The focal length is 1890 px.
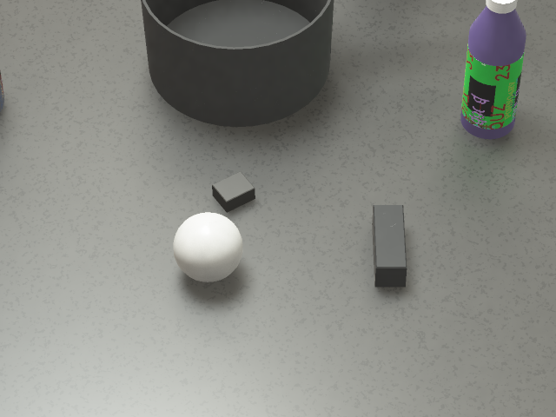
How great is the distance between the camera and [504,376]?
1742 millimetres

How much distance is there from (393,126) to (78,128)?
0.325 metres

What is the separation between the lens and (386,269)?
1.790 metres

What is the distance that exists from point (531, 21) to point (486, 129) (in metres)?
0.186

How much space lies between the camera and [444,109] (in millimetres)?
1965

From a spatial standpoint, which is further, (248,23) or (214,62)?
(248,23)

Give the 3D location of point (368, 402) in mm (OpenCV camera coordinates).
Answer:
(83, 177, 1723)

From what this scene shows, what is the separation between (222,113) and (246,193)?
0.357 feet

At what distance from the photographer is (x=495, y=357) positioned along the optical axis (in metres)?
1.756

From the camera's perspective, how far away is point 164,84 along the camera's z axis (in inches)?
76.91

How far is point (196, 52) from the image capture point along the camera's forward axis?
73.87 inches

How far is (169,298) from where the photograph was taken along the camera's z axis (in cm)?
180.3

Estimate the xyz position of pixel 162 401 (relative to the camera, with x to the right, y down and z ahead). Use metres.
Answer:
(-0.106, 0.177, 1.725)

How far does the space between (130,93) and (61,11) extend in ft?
0.492

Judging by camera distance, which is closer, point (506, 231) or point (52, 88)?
point (506, 231)

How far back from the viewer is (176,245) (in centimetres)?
178.5

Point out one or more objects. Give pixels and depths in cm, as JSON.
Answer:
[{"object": "ball", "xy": [208, 247], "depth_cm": 176.8}]
